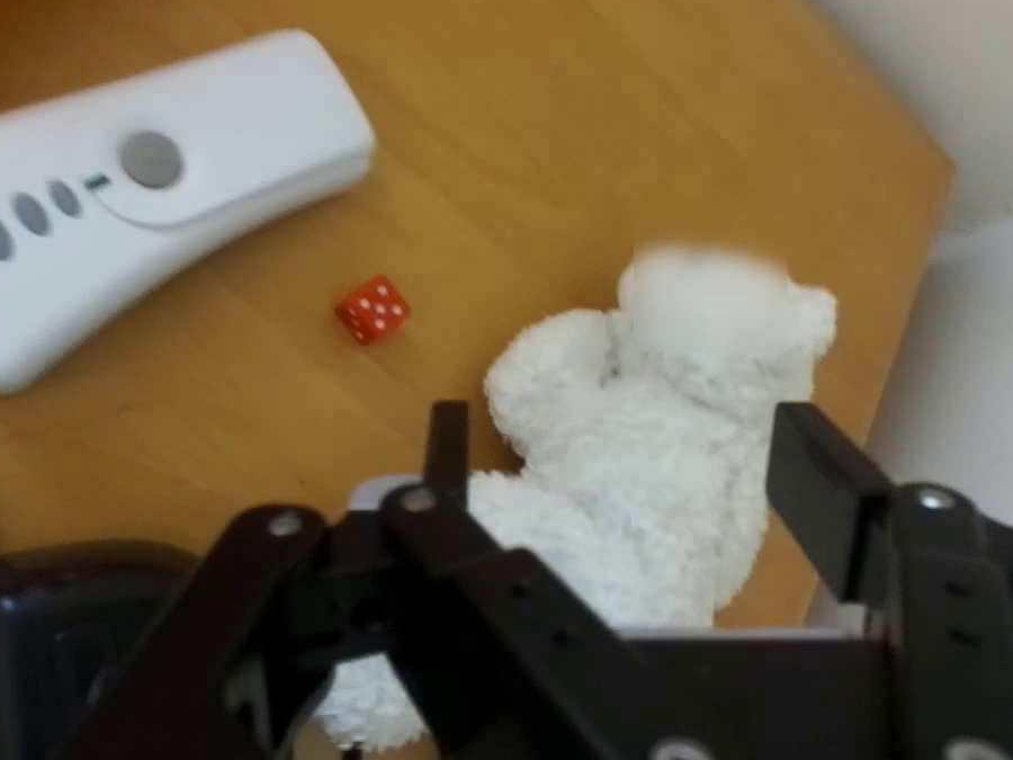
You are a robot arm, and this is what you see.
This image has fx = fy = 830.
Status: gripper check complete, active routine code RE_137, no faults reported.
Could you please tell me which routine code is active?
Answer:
The active routine code is RE_137.
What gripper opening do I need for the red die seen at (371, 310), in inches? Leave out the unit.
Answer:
0.8
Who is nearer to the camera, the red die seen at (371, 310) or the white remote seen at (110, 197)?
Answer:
white remote
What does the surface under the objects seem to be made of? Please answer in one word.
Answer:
Wood
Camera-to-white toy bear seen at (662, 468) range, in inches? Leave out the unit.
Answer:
9.5
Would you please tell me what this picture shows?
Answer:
The picture shows a white fluffy toy, a small red die and a white device with grey buttons on a brown surface, with black gripper parts in the foreground.
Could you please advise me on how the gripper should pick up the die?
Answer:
Please close the jaws gently on two opposite sides of the die, as it is small and could slip away.
